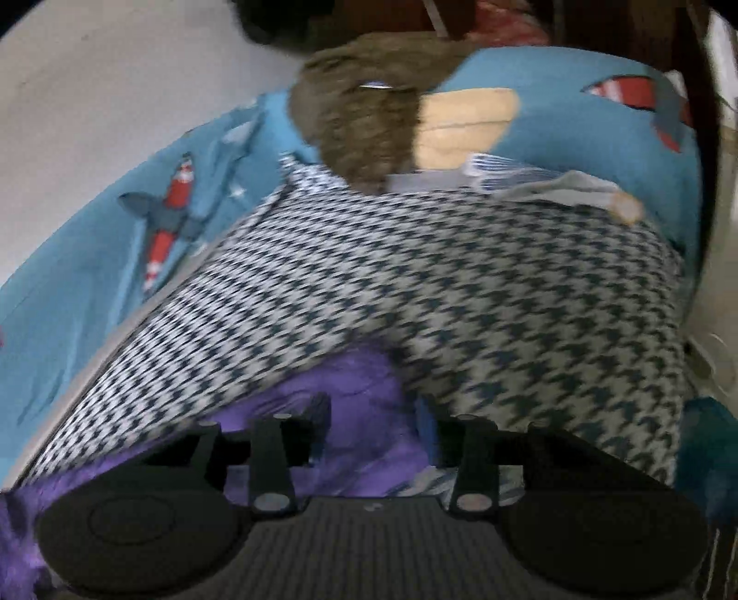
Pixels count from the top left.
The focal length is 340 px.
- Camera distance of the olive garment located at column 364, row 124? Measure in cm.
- 33.6 cm
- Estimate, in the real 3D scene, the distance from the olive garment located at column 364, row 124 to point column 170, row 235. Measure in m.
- 0.288 m
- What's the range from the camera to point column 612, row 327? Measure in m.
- 0.198 m
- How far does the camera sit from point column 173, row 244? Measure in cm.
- 40.2 cm
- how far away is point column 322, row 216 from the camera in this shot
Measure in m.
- 0.405 m
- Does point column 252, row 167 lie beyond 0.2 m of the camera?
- yes
